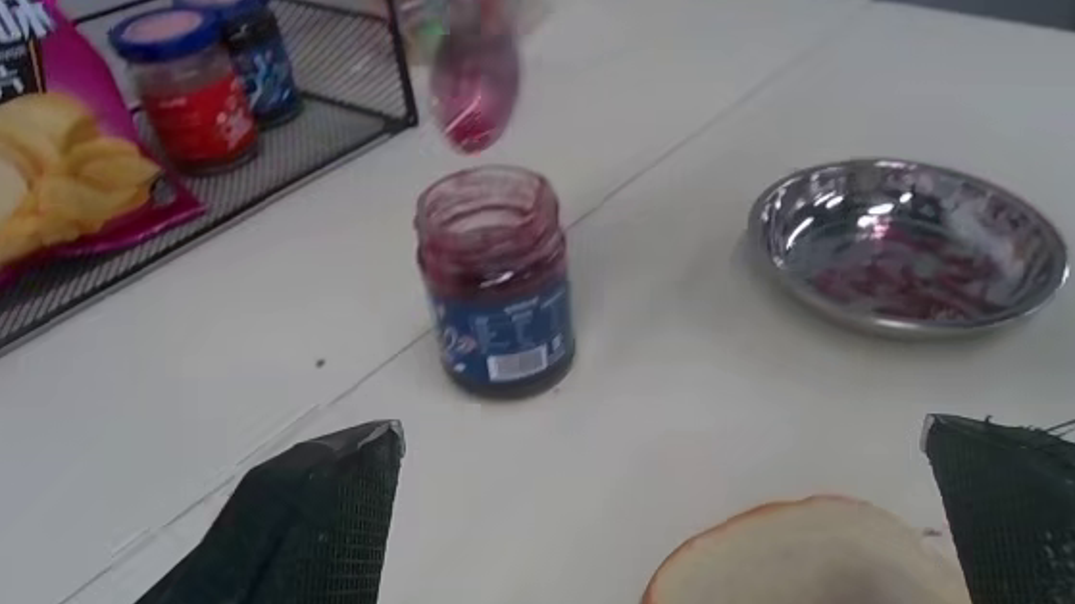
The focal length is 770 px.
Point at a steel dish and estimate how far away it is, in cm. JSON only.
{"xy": [910, 245], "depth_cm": 37.5}
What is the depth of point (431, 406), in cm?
32.6
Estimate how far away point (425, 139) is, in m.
0.510
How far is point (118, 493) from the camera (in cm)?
30.0
